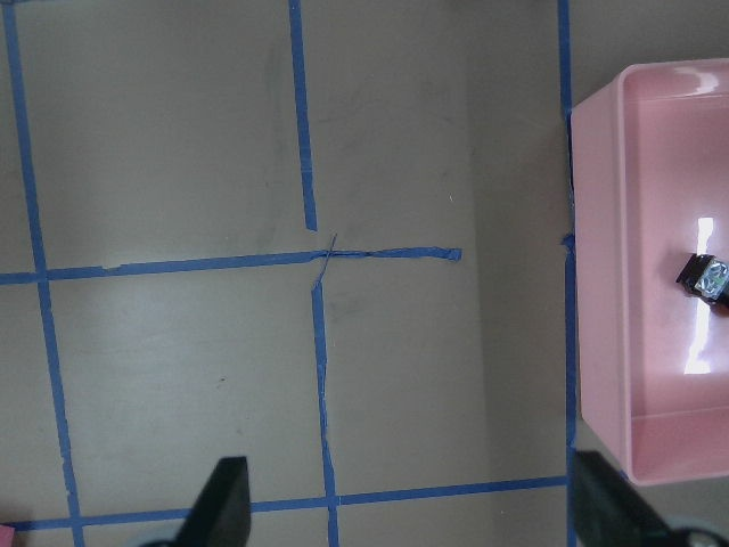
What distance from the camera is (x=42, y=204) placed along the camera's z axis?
46.3 centimetres

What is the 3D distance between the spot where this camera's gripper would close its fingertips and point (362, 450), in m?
0.362

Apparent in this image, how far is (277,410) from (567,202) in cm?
33.1

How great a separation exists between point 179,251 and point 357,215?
16.2 cm

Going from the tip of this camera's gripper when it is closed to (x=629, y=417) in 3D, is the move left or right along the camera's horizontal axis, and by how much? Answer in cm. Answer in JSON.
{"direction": "right", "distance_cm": 19.1}

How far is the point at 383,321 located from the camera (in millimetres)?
491

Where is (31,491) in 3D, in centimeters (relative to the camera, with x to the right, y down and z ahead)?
(-31.6, 20.4, 49.6)

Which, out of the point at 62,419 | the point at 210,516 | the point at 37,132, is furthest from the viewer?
the point at 62,419

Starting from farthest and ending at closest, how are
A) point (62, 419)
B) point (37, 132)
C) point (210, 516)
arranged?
point (62, 419)
point (37, 132)
point (210, 516)

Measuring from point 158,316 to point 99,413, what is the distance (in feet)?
0.355

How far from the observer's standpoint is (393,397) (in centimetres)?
50.0

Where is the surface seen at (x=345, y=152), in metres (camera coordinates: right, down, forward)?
(-0.018, -0.110, 0.469)

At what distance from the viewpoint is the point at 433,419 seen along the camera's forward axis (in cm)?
50.5

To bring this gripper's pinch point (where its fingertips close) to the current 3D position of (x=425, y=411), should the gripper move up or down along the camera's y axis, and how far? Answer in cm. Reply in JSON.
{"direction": "down", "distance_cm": 7.2}

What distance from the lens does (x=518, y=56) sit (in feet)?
1.528

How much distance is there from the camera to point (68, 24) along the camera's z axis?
44.5cm

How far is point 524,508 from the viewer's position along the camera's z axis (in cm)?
52.0

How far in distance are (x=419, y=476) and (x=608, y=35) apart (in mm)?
441

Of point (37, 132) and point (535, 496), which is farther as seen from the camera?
point (535, 496)

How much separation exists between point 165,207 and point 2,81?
17.1 cm

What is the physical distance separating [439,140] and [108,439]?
0.410 metres

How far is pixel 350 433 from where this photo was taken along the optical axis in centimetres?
50.3

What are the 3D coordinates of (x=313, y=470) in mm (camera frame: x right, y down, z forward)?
(-50, 186, 505)

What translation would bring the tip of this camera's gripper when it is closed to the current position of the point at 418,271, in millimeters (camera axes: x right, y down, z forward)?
(36, -61, 326)

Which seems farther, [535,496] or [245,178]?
[535,496]

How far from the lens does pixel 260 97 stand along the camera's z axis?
46.0cm

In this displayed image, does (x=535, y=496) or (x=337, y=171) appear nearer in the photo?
(x=337, y=171)
